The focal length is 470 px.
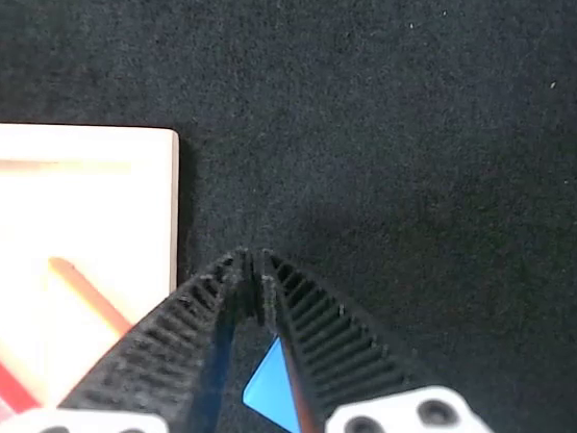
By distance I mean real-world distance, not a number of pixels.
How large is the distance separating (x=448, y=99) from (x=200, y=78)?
0.079m

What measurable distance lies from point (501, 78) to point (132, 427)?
0.462ft

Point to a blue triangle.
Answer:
[274, 385]

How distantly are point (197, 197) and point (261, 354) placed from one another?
5.3 cm

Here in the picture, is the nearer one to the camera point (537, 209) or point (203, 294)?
point (203, 294)

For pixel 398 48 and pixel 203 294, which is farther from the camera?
pixel 398 48

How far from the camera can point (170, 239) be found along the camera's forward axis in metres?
0.145

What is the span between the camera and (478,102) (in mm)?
149

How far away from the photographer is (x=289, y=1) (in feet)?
0.486

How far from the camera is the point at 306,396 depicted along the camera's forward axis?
0.086m

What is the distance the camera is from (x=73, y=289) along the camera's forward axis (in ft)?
0.472

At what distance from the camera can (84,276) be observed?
0.485 ft

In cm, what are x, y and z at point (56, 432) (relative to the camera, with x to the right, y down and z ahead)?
(-3.6, 3.4, 7.6)

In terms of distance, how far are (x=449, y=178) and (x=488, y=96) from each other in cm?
2.9

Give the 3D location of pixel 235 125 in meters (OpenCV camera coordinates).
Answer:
(-0.017, -0.029, 0.148)

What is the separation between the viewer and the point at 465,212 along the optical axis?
5.88 inches

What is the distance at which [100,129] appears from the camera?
0.474ft
